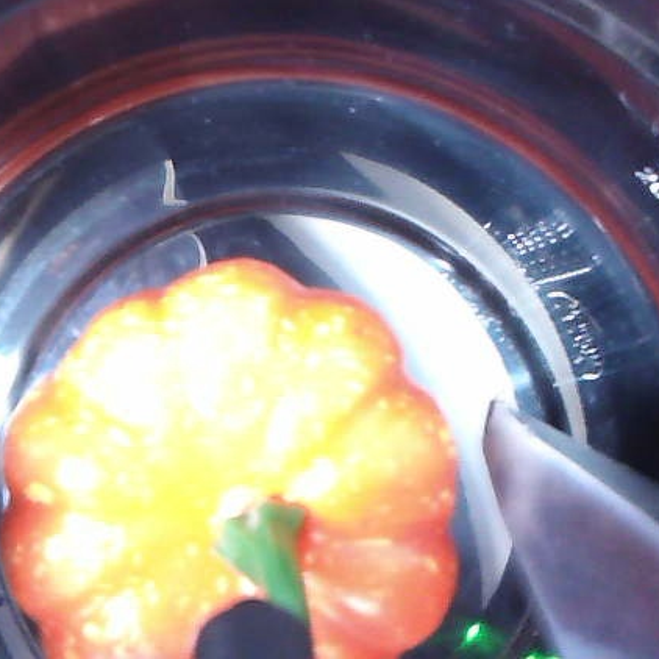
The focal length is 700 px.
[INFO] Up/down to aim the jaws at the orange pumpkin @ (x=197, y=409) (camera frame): Up
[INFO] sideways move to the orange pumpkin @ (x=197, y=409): Left 7 millimetres
